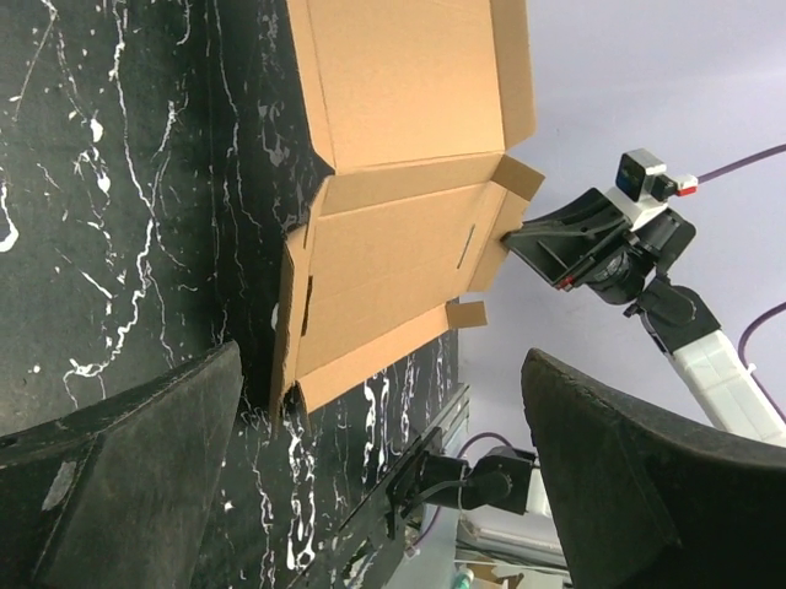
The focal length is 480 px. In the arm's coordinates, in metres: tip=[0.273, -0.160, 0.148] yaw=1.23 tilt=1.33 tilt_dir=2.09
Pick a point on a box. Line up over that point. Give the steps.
Box: pixel (419, 85)
Going straight down, the gripper lands at: (73, 336)
Offset right in the picture ≈ 0.165 m
Offset up in the picture ≈ 0.149 m
Picture right, in the arm's axes = (cos(yaw), sin(yaw)) = (cos(1.23), sin(1.23)) = (0.334, 0.942)
Picture up, in the arm's axes = (-sin(yaw), cos(yaw)) = (-0.942, 0.334)
Move = offset right × picture right + offset up × picture up = 0.165 × (0.334, 0.942) + 0.149 × (-0.942, 0.334) = (-0.085, 0.205) m
Goal = tip + move = (0.273, -0.160) + (-0.085, 0.205) = (0.188, 0.045) m
Distance to move = √((-0.085)² + 0.205²) = 0.222 m
Already lined up (within 0.02 m)? 0.222 ≥ 0.02, so no
